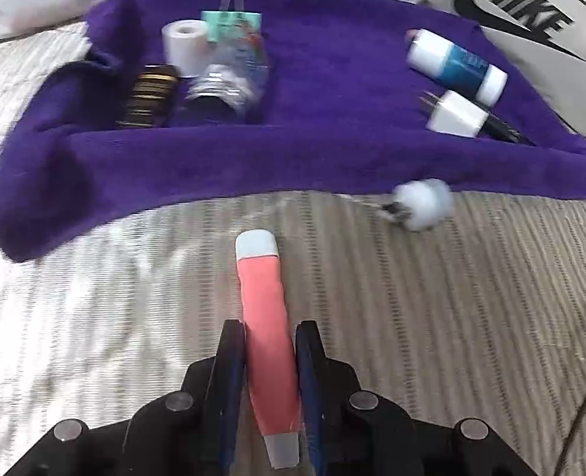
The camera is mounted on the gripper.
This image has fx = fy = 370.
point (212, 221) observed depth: 6 inches
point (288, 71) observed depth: 9 inches
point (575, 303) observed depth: 7 inches
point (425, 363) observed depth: 5 inches
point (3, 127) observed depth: 7 inches
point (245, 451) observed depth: 4 inches
